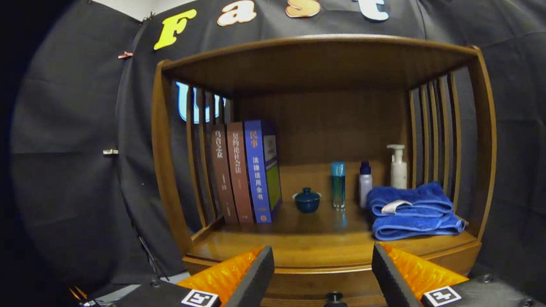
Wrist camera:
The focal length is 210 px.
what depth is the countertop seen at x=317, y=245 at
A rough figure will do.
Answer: about 34 cm
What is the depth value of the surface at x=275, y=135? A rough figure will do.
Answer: about 62 cm
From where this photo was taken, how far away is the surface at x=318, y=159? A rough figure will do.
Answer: about 62 cm
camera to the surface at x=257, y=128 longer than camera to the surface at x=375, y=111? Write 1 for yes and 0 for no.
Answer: 0
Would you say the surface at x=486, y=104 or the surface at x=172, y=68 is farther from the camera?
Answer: the surface at x=172, y=68
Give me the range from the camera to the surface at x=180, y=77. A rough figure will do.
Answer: about 35 cm
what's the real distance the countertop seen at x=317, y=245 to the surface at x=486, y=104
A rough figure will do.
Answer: about 40 cm
